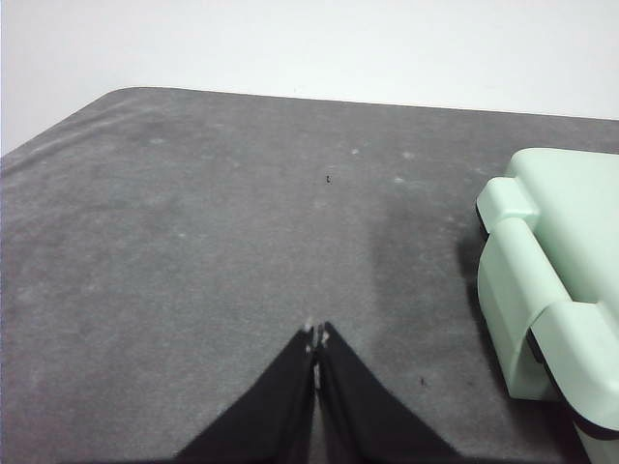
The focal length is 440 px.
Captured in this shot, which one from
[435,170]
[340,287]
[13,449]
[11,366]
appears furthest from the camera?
[435,170]

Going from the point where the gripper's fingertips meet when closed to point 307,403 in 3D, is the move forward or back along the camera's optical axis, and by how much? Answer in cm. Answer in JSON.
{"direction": "back", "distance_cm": 2.4}

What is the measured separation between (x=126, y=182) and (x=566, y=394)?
0.400 metres

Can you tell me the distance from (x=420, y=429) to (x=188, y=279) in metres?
0.267

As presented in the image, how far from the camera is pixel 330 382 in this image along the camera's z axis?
0.093 meters

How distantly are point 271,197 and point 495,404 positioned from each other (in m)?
0.262

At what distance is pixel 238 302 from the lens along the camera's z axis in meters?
0.301

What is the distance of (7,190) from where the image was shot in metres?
0.406

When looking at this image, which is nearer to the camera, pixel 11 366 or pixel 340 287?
pixel 11 366

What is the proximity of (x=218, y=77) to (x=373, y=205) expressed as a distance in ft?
1.262

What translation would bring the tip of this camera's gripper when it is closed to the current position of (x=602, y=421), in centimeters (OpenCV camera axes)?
(10.5, 4.1, 4.0)

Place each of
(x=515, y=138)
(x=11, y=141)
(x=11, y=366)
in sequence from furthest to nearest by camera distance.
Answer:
(x=11, y=141) > (x=515, y=138) > (x=11, y=366)

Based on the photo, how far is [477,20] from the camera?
1.996 ft

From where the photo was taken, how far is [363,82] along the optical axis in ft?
2.178

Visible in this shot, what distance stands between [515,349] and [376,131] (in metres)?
0.410

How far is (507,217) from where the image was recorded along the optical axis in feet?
0.874

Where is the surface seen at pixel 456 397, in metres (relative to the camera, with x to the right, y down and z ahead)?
(0.077, 0.092, 0.245)

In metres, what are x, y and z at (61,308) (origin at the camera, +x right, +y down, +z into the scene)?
(-0.166, 0.050, 0.287)

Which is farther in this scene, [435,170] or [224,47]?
[224,47]

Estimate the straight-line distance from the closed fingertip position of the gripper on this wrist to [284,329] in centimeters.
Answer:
16.3

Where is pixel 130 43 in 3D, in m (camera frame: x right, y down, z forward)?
(-0.274, -0.279, 0.649)

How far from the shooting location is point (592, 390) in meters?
0.164

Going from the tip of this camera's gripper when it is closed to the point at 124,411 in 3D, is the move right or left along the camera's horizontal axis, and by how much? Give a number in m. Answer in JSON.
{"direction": "left", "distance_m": 0.101}

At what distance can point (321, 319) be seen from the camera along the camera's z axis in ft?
0.951

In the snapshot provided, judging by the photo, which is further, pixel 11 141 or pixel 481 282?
pixel 11 141

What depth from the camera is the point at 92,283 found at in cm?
30.8
